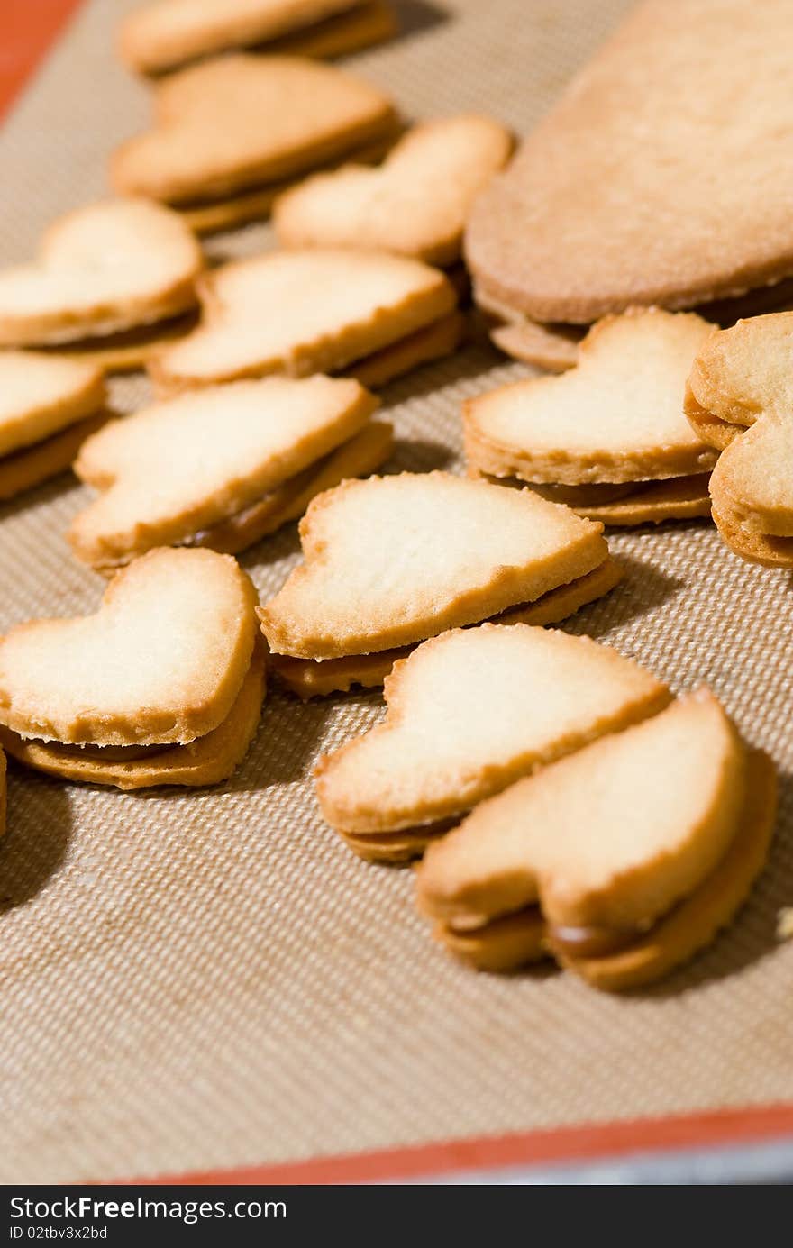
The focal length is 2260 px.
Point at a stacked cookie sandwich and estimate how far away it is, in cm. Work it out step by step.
Position in the image: (423, 574)
Opposite edges: (261, 616), (601, 527)
Apparent size = √((601 - 261)² + (616 - 527)²) = 351 px
Actual size ≈ 5.3 cm
Distance = focal length × actual size / apparent size = 2260 × 5.3 / 351 = 34.1 cm
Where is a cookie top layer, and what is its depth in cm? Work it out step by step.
Position in the image: (478, 722)
Opposite edges: (319, 794), (628, 659)
Apparent size = √((628 - 319)² + (794 - 659)²) = 337 px
Actual size ≈ 4.7 cm
Distance = focal length × actual size / apparent size = 2260 × 4.7 / 337 = 31.5 cm
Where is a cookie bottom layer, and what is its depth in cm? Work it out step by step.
Position in the image: (386, 659)
Opposite edges: (288, 687), (621, 577)
Apparent size = √((621 - 288)² + (687 - 577)²) = 351 px
Actual size ≈ 5.3 cm
Distance = focal length × actual size / apparent size = 2260 × 5.3 / 351 = 34.1 cm
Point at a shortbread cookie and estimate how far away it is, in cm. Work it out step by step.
Position in the image: (611, 854)
Opposite edges: (439, 929), (773, 777)
Apparent size = √((773 - 439)² + (929 - 777)²) = 367 px
Actual size ≈ 4.8 cm
Distance = focal length × actual size / apparent size = 2260 × 4.8 / 367 = 29.6 cm
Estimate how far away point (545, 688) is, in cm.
31.6
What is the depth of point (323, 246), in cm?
43.6
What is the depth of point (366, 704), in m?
0.343
